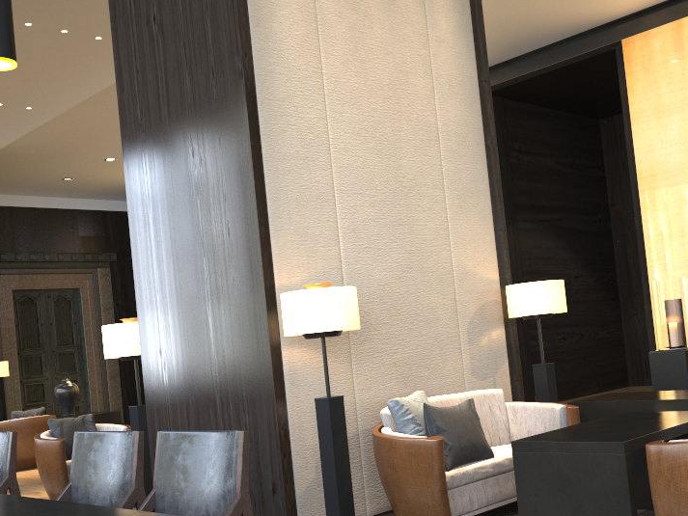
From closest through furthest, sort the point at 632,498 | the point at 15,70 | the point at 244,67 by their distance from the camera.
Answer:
the point at 632,498, the point at 244,67, the point at 15,70

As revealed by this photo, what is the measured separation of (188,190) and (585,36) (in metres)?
6.77

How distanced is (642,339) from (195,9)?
976 centimetres

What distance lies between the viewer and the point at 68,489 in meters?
3.07

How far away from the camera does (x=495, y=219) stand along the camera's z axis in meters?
5.79

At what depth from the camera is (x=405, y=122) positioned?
208 inches

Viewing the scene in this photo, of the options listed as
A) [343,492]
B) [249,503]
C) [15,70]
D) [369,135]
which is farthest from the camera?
[15,70]

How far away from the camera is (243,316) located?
4.46m

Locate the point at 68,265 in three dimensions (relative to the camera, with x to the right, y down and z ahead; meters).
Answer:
(-5.16, 0.16, 16.38)

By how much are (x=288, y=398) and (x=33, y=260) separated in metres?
12.7

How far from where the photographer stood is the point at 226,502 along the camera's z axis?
94.1 inches

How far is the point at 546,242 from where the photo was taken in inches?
460

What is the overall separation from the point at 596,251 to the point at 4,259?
10201 millimetres

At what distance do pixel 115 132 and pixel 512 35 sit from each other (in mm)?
5809

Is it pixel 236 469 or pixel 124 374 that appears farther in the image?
pixel 124 374

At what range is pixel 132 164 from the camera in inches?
207

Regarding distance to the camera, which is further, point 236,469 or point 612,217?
point 612,217

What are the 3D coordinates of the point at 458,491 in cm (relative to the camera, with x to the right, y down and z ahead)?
(58, 118, 422)

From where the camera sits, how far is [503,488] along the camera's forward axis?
4.46m

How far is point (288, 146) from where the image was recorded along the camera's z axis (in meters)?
4.61

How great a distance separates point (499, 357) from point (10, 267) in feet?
40.0

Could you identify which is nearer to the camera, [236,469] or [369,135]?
[236,469]

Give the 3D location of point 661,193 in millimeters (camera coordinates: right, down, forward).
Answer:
(3502, -714, 9322)
